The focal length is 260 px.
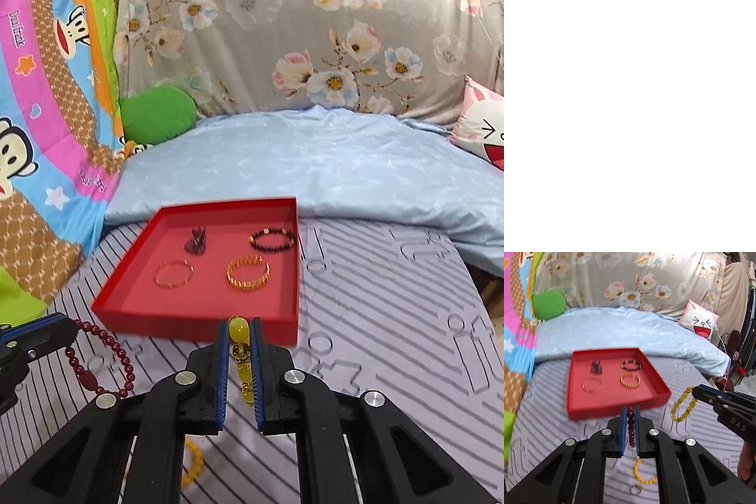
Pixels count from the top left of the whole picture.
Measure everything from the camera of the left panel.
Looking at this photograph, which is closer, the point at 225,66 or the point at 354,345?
the point at 354,345

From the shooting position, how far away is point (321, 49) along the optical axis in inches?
30.47

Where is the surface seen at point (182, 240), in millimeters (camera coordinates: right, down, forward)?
(-119, -20, 431)

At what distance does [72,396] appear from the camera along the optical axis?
216 millimetres

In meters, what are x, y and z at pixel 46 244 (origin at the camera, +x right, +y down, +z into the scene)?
(-0.427, -0.022, 0.414)

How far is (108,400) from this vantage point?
0.197 feet

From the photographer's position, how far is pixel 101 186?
0.58m

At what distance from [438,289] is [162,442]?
1.154ft

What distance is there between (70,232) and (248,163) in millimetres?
435

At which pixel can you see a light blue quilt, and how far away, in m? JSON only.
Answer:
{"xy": [322, 163], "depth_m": 0.548}

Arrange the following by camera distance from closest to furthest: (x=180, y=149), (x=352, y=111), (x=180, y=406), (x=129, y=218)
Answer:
1. (x=180, y=406)
2. (x=129, y=218)
3. (x=180, y=149)
4. (x=352, y=111)

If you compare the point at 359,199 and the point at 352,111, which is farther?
the point at 352,111

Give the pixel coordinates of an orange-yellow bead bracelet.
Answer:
(196, 460)

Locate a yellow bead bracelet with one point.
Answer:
[241, 338]

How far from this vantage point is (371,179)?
0.47 meters

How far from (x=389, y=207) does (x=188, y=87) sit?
103.6 centimetres

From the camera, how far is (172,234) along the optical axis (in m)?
0.45

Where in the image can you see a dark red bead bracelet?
[101,360]

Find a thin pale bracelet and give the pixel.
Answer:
(174,274)

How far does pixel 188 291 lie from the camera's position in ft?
1.10

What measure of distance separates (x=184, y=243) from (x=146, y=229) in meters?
0.07

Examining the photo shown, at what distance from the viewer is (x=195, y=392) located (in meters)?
0.07

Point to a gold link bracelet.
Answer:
[248, 272]
